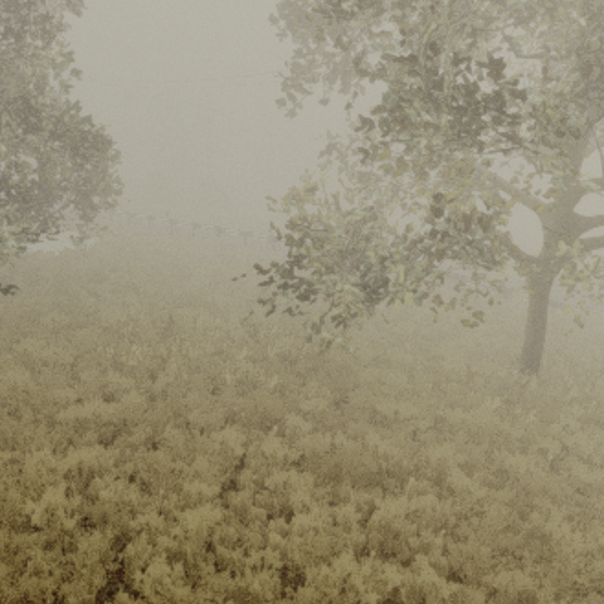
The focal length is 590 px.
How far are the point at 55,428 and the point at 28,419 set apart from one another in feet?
1.44

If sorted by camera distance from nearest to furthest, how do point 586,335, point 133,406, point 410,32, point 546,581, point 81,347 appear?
point 546,581 → point 133,406 → point 410,32 → point 81,347 → point 586,335

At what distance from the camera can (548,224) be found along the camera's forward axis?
43.9ft

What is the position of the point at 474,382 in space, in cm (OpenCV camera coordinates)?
(361, 182, 1294)

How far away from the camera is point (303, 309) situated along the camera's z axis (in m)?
17.0

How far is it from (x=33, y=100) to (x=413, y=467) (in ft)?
31.7

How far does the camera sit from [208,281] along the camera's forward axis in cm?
2056

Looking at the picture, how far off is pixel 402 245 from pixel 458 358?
11.1ft

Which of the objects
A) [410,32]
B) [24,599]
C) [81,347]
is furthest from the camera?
[81,347]

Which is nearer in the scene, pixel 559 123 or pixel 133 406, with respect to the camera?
pixel 559 123

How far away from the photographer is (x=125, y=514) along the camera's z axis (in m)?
6.04

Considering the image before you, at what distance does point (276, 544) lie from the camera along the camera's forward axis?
632cm

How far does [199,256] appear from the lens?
28048mm

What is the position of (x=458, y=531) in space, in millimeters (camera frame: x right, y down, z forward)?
(1867, 2807, 7037)

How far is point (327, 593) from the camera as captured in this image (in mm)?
5166

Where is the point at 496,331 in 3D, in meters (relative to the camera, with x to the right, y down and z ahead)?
(5.52, 1.02, 17.89)

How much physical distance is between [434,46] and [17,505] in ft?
23.3

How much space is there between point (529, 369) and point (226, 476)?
7.64 m

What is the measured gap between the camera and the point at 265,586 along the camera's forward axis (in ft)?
17.7

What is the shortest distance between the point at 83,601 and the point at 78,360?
6762mm

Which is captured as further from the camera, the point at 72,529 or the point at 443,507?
the point at 443,507

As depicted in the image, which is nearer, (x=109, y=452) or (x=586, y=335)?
(x=109, y=452)
